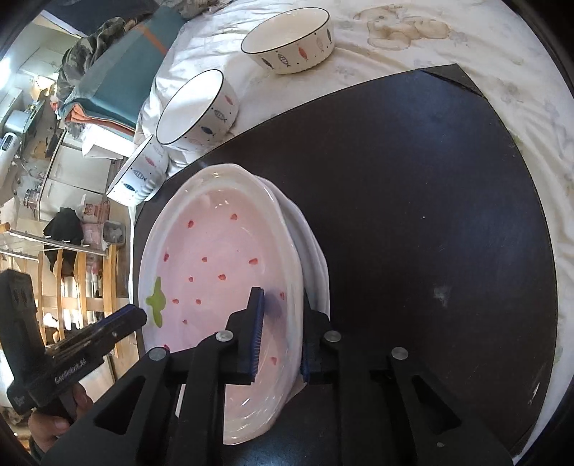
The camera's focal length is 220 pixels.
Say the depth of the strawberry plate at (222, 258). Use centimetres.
15.7 centimetres.
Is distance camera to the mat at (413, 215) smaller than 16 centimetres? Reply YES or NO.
YES.
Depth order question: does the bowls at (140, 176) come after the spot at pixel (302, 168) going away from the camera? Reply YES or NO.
YES.
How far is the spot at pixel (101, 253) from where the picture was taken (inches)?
45.1 inches.
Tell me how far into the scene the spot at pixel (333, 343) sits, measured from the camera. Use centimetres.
7.3 centimetres.
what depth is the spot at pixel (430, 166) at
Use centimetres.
12.4 centimetres.
